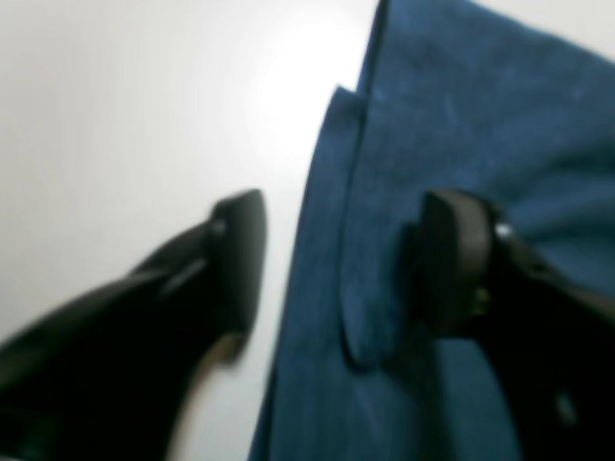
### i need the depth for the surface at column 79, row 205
13.9 cm

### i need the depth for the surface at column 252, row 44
14.5 cm

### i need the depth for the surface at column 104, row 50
14.7 cm

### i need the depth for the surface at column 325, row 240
12.0 cm

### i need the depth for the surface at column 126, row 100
14.4 cm

